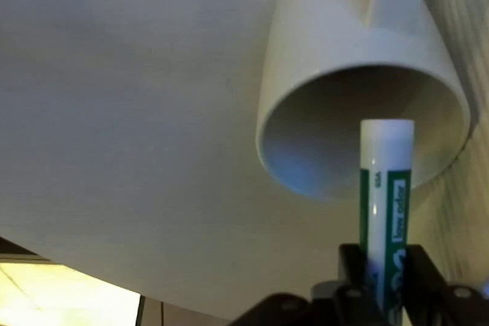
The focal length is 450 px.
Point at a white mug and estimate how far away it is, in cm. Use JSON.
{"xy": [318, 57], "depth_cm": 14.9}
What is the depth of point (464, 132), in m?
0.166
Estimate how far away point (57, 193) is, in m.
0.384
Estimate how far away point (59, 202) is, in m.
0.397
